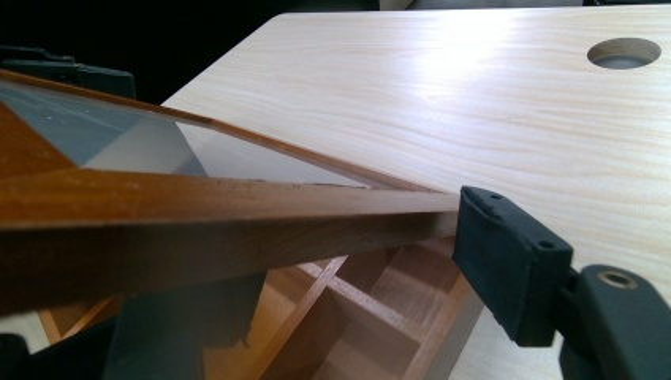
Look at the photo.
Operator: Which is nearer in depth, the spot at (573, 361) or the spot at (310, 345)?
Robot: The spot at (573, 361).
Operator: From where the camera stands, is the spot at (257, 76) or the spot at (510, 344) closer?
Robot: The spot at (510, 344).
Operator: I'd like the distance from the camera to the spot at (470, 338).
Robot: 19.1 centimeters.
Operator: How much more depth does the spot at (277, 119) have than the spot at (575, 342)?
Robot: 34.0 centimeters.
Operator: Distance of the spot at (575, 342) relative to the spot at (470, 338)?
Robot: 14.0 centimeters.
